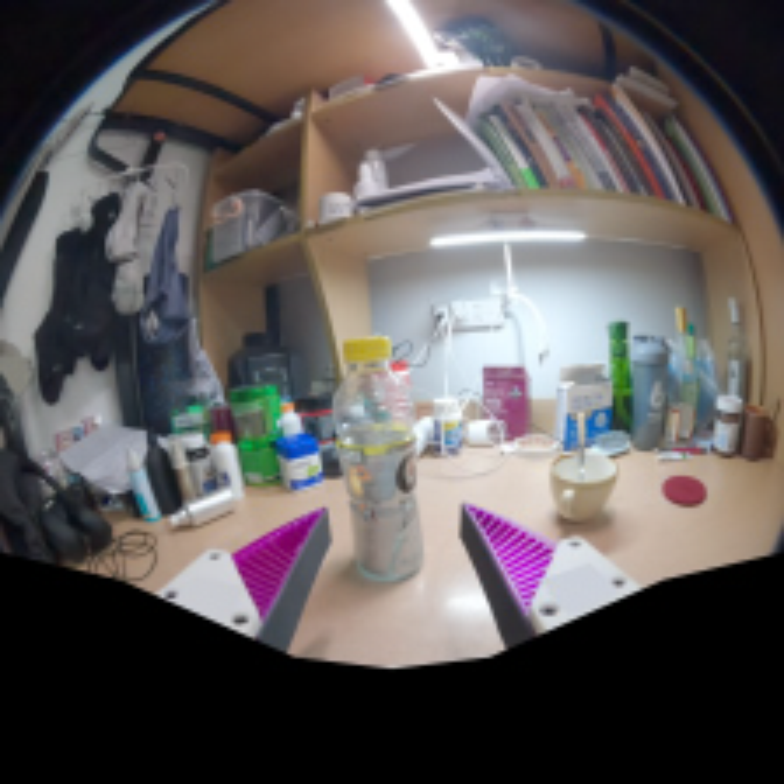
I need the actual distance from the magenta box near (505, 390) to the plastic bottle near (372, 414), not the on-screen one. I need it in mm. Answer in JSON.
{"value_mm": 473}

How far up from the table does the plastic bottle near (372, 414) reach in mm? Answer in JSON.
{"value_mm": 224}

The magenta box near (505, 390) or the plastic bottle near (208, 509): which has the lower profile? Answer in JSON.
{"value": "plastic bottle"}

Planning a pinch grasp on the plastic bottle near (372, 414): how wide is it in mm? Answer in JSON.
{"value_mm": 61}

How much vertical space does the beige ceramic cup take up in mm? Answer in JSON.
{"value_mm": 68}

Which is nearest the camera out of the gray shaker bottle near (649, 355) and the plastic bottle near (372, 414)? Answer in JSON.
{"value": "plastic bottle"}

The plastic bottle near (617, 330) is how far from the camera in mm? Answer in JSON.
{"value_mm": 514}

